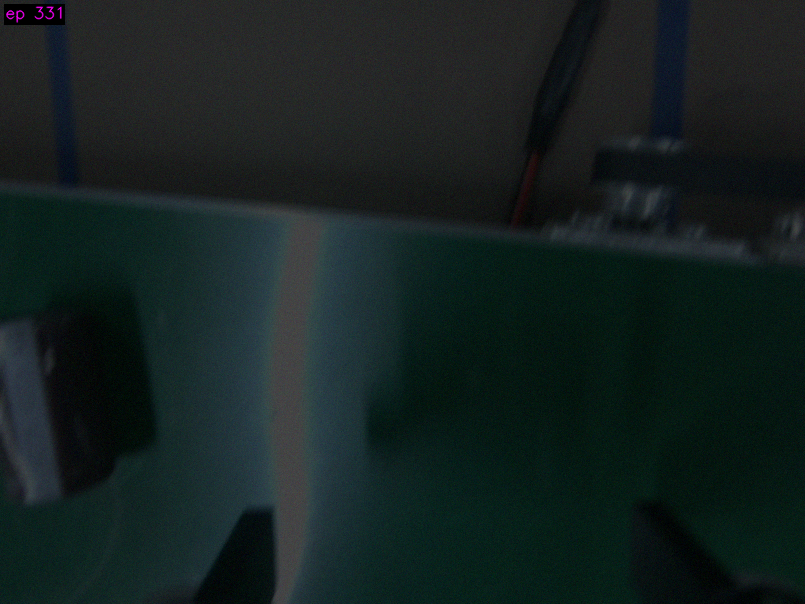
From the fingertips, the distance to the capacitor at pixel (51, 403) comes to 12 cm.
